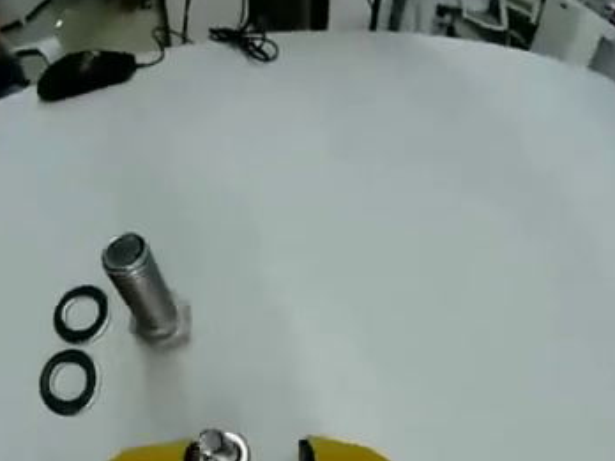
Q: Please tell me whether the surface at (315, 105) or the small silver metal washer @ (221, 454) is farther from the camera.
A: surface at (315, 105)
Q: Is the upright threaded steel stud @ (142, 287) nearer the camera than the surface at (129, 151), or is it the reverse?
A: upright threaded steel stud @ (142, 287)
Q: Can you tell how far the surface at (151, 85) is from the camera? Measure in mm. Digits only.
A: 329
